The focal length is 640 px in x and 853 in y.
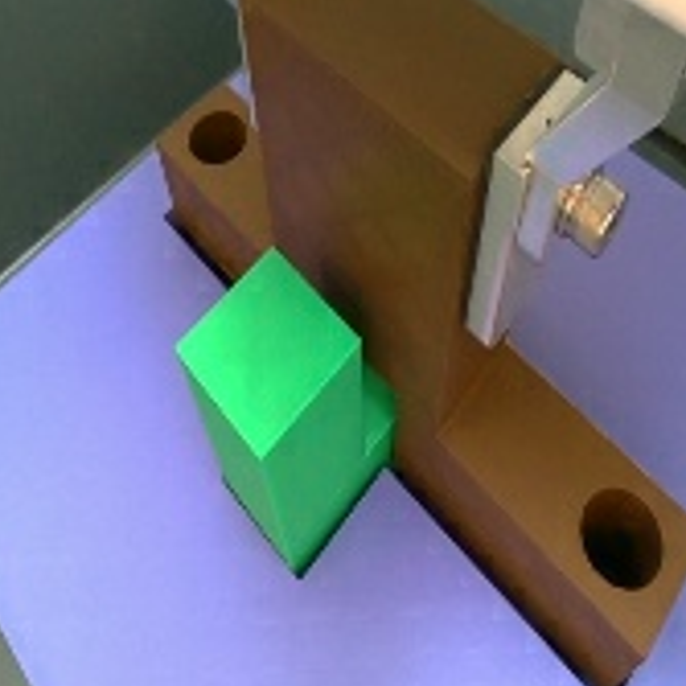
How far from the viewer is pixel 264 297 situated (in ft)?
0.486

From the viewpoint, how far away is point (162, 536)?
18.3 centimetres

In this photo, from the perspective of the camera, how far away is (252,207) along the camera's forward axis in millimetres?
201

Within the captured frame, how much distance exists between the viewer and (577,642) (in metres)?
0.166

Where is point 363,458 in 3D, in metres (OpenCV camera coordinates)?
(0.006, 0.024, 0.178)

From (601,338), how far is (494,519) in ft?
0.215

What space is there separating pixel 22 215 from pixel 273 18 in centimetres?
21.3

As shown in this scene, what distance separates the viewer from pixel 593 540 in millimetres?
185

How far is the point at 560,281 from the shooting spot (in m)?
0.211

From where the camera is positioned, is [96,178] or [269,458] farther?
[96,178]

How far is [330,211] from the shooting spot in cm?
14.8

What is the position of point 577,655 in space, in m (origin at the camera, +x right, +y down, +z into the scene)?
(0.062, 0.062, 0.170)

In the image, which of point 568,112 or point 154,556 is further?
point 154,556

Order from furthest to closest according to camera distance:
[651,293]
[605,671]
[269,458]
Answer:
[651,293], [605,671], [269,458]

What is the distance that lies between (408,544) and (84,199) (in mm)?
217

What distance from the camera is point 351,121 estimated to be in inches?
4.86

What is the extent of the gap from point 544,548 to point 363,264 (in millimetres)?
67

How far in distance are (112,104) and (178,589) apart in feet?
0.654

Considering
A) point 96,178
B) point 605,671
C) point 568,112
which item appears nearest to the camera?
point 568,112

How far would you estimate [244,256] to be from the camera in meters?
0.207

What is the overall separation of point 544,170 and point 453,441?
0.249ft

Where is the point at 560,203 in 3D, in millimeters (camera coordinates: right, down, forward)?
(37, -18, 109)

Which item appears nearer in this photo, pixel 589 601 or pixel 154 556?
pixel 589 601
